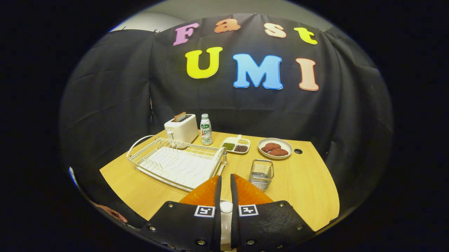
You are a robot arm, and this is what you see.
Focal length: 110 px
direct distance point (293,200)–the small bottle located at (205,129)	55.3 cm.
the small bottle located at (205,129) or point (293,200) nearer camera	Point (293,200).
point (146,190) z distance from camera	28.0 cm.
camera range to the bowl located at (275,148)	58.8 cm.
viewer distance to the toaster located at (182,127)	55.7 cm.
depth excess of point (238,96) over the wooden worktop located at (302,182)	43.1 cm.
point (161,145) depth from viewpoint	58.3 cm.
